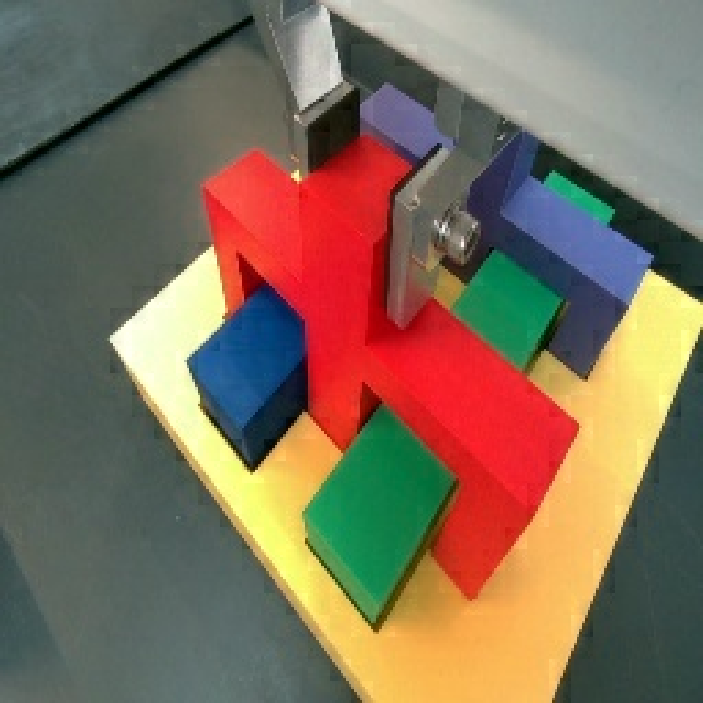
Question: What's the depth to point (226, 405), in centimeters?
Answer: 17.5

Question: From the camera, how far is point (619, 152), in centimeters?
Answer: 6.2

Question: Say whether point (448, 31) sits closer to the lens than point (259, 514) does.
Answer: Yes

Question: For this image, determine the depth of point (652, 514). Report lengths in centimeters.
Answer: 23.8

